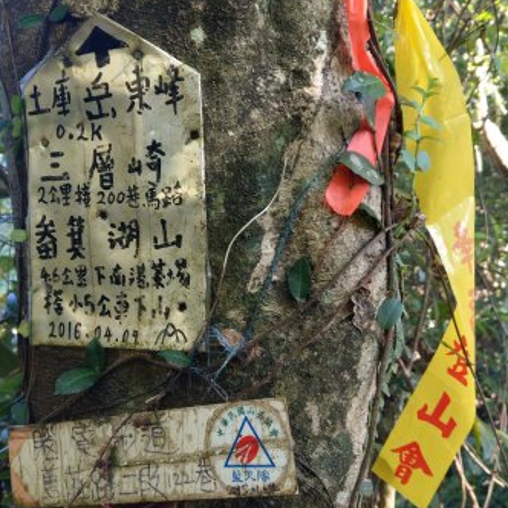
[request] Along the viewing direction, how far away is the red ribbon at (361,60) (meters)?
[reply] 0.873
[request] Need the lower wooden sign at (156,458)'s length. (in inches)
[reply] 7.2
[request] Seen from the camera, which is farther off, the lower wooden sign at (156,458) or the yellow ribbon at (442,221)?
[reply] yellow ribbon
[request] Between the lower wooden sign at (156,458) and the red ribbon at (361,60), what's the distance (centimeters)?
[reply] 31.3
